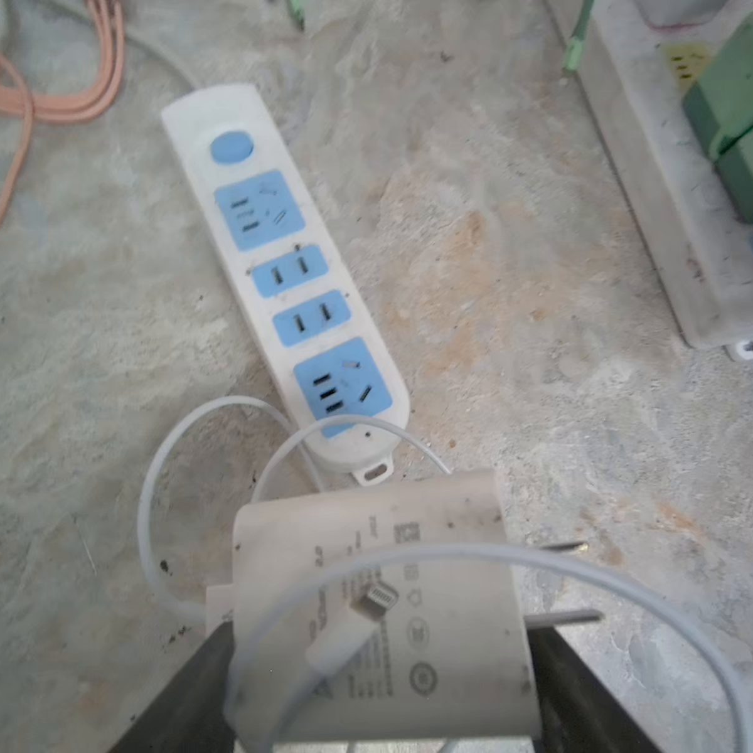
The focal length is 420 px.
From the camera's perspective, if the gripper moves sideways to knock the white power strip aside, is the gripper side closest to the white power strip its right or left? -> Left
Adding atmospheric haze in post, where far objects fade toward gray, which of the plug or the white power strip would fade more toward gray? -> The white power strip
